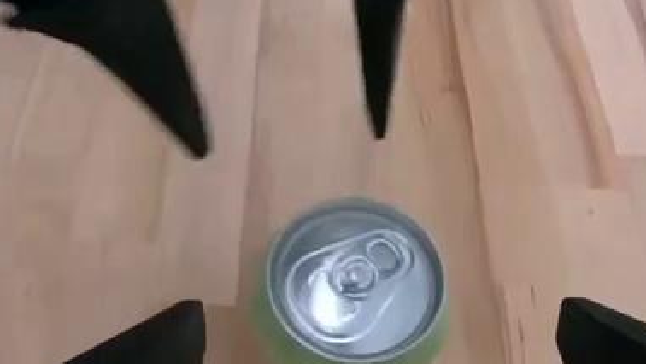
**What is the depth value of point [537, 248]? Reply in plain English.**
Maybe 12.2 inches.

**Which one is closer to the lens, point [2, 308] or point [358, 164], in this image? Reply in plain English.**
Point [2, 308], by the look of it.

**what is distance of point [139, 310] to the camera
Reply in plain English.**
Estimated at 11.0 inches.

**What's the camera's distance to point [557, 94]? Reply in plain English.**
I'd say 14.7 inches.

